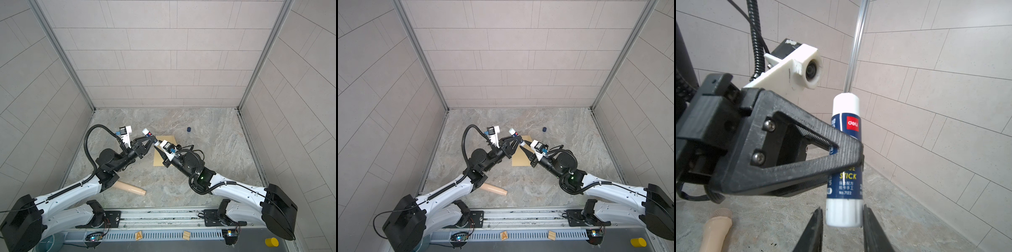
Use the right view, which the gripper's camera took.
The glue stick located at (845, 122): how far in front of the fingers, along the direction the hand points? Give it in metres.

About 0.038 metres, forward only.

